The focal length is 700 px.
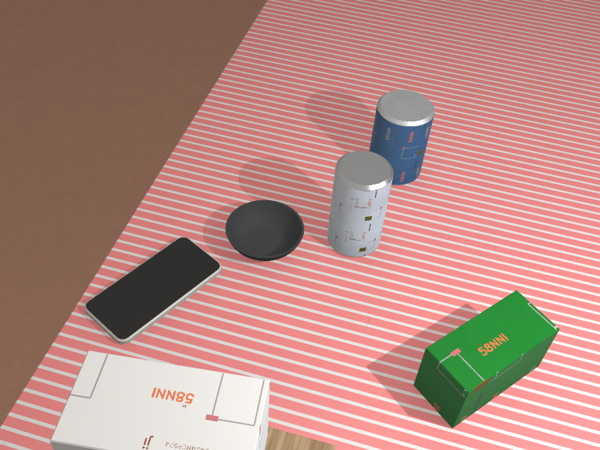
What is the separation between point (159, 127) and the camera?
91.18 inches

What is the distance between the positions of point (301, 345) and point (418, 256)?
198 mm

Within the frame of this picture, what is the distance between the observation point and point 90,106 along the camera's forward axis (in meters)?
2.375

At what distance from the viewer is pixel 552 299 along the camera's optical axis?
2.712 ft

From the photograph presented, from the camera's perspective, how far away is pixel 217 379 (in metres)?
0.468

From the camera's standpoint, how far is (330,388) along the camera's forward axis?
0.730 m

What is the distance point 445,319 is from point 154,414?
0.437m

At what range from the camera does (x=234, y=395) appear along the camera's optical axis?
0.460 m

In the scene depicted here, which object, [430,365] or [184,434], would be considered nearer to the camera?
[184,434]

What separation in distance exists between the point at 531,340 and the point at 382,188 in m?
0.223

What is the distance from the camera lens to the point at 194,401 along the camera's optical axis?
1.496ft

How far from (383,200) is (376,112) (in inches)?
6.04

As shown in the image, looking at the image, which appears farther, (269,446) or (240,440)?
(269,446)

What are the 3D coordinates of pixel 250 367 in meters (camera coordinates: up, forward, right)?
(-0.152, 0.743, -0.052)

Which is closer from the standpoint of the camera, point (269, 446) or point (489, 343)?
point (269, 446)

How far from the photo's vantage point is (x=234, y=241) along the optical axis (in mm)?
843

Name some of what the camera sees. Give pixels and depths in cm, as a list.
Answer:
- can (358, 202): 78.1 cm
- bowl (265, 229): 87.3 cm
- box (484, 357): 68.1 cm

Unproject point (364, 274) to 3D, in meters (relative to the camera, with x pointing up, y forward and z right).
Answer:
(-0.060, 0.837, 0.078)
